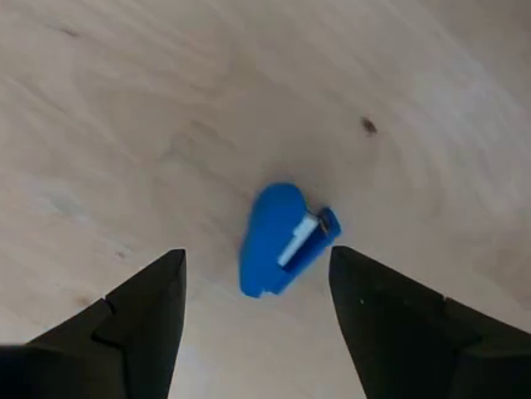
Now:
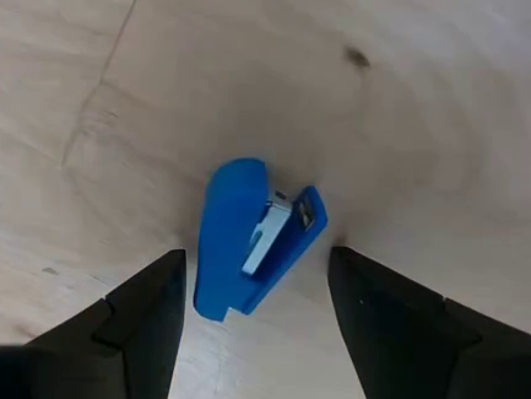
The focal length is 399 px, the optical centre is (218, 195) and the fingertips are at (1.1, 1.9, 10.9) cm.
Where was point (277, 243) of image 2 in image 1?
[305, 244]
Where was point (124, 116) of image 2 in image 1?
[203, 145]
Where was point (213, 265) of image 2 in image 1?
[255, 257]
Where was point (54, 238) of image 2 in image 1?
[129, 228]
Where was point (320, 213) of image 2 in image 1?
[335, 226]
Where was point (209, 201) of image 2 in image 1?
[256, 211]
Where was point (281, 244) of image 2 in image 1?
[307, 246]
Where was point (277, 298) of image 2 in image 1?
[294, 288]
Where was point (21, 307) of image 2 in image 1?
[86, 283]
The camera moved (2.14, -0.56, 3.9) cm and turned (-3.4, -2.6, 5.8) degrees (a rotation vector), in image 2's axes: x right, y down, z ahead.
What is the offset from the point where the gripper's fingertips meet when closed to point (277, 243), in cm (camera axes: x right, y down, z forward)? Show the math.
Same point in image 1: (305, 244)
Lens distortion: small
Corrected for the turn = (305, 244) rotated by (3.4, 2.6, -5.8) degrees = (327, 211)
Disparity in x = 327 - 277 = 50 px
Pixels from centre = 327 - 218 = 109 px
Depth = (focal length * move right - pixels from centre * move ahead) / disparity = (399 * 2.14 - 109 * 3.9) / 50 = (853.86 - 425.1) / 50 = 428.76 / 50 = 8.6 cm
Right of the camera = (x - centre x) * depth / focal length = (277 - 218) * 8.6 / 399 = 1.3 cm
Down from the camera = (y - centre y) * depth / focal length = (243 - 195) * 8.6 / 399 = 1.0 cm
Offset = (right, down, depth) - fingertips = (1.3, 1.0, 8.6) - (1.1, 1.9, 10.9) = (0.2, -0.9, -2.3) cm
Between the fingers? maybe
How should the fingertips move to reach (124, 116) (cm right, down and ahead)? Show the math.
Same point in image 1: (203, 145)
Lens distortion: small
Corrected for the turn = (203, 145) rotated by (3.4, 2.6, -5.8) degrees = (215, 122)
Disparity in x = 215 - 124 = 91 px
Pixels from centre = 215 - 218 = -3 px
Depth = (focal length * move right - pixels from centre * move ahead) / disparity = (399 * 2.14 - (-3) * 3.9) / 91 = (853.86 - (-11.7)) / 91 = 865.56 / 91 = 9.5 cm
Right of the camera = (x - centre x) * depth / focal length = (124 - 218) * 9.5 / 399 = -2.2 cm
Down from the camera = (y - centre y) * depth / focal length = (116 - 195) * 9.5 / 399 = -1.9 cm
Offset = (right, down, depth) - fingertips = (-2.2, -1.9, 9.5) - (1.1, 1.9, 10.9) = (-3.3, -3.8, -1.4) cm
Between the fingers? no
